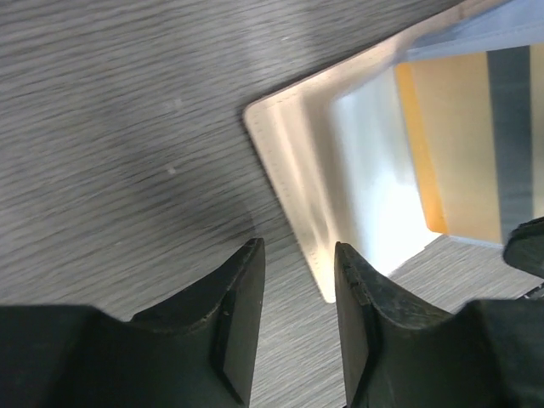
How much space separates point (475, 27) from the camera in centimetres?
14.8

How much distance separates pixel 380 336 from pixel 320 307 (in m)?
0.12

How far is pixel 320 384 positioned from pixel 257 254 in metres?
0.11

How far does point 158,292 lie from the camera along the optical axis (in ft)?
0.49

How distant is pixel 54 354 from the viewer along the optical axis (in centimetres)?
3.3

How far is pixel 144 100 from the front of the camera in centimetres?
12.4

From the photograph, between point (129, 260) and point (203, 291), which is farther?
point (129, 260)

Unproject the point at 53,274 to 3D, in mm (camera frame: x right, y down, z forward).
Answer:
(-76, 24, 134)

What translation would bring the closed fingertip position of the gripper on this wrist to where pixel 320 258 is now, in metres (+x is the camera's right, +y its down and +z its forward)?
(0.013, 0.007, 0.020)

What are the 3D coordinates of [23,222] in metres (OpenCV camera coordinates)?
(-0.080, 0.006, 0.125)

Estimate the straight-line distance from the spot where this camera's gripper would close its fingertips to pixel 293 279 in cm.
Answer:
2.7

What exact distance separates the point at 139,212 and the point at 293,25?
3.40 inches

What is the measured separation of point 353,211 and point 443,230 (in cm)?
5.0

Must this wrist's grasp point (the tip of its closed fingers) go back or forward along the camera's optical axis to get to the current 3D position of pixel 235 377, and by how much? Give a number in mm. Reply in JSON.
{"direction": "back", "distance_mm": 60}

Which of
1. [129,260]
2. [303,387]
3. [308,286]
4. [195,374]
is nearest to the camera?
[195,374]

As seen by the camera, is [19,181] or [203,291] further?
[19,181]

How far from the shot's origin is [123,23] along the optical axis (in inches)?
4.49

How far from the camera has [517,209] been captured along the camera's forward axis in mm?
140

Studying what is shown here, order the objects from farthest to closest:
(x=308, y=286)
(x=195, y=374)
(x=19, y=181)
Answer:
(x=308, y=286) → (x=19, y=181) → (x=195, y=374)

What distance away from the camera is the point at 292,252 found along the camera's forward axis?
16.5 cm

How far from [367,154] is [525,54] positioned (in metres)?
0.07

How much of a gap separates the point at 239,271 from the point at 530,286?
240mm

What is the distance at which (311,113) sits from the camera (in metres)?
0.14

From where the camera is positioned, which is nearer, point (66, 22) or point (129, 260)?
point (66, 22)

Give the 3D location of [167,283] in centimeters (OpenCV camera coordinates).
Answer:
(-4.1, 3.2, 15.0)

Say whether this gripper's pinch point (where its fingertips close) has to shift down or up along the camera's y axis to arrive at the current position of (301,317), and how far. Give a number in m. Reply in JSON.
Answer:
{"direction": "down", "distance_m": 0.037}

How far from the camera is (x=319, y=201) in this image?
157mm
